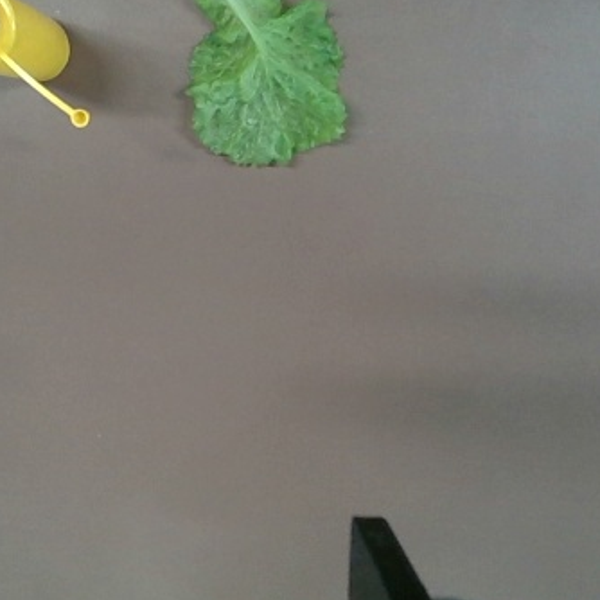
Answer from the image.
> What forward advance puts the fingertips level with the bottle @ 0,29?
0.233 meters
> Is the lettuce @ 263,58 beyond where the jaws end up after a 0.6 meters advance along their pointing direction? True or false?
false
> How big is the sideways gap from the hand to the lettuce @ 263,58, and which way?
0.059 meters right
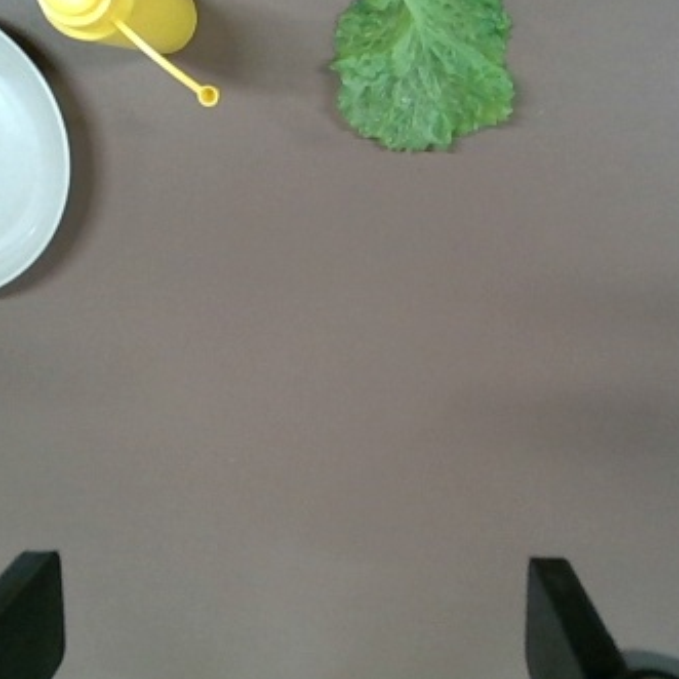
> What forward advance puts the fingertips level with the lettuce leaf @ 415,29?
0.342 meters
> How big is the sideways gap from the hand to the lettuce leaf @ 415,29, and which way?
0.051 meters right
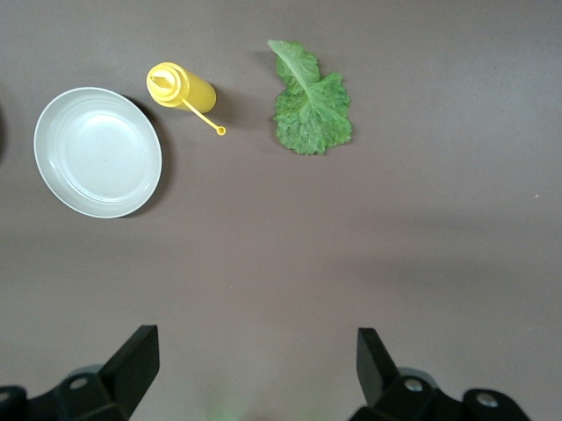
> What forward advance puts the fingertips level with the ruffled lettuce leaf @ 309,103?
0.343 meters
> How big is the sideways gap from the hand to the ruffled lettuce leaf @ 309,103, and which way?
0.052 meters right
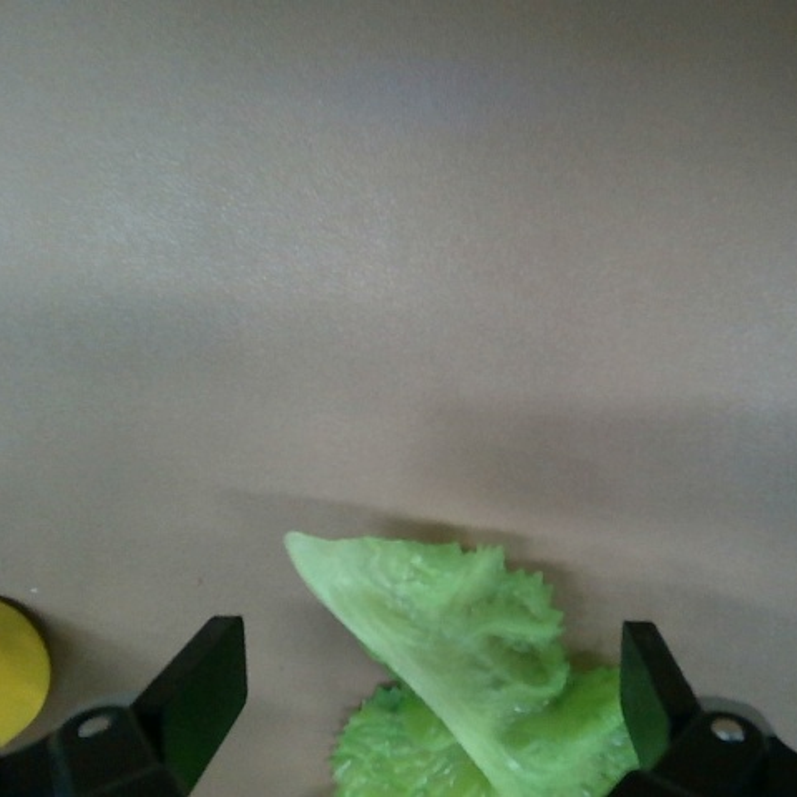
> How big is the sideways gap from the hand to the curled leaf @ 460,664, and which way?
0.006 meters right
